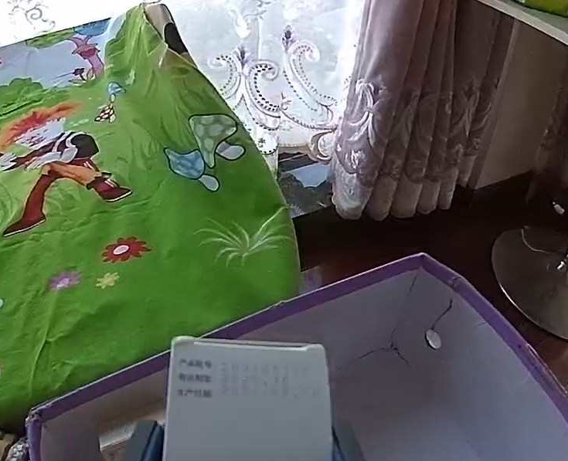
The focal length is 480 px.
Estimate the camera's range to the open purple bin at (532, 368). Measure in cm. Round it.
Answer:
28 centimetres.
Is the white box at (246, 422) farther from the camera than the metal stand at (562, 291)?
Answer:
No.
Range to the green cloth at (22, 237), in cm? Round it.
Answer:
36 centimetres.
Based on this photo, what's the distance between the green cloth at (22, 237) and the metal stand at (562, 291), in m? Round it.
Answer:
1.28 metres.
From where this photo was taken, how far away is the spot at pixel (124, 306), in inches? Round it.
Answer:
12 inches.
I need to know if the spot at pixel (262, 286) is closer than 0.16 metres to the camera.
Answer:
No.
